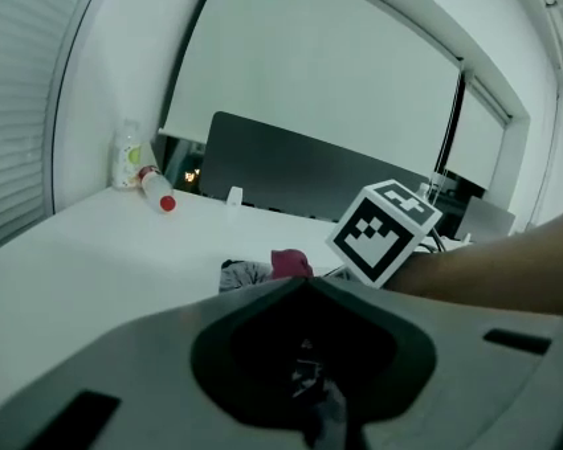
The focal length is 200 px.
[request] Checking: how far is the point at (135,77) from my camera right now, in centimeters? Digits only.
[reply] 39.0
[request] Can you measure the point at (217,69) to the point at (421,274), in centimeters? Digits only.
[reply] 78.3
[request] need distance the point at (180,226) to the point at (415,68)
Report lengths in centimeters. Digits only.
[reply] 111.4
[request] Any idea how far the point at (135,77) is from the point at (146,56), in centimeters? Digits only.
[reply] 7.1
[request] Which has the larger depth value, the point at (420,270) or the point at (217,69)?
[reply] point at (217,69)
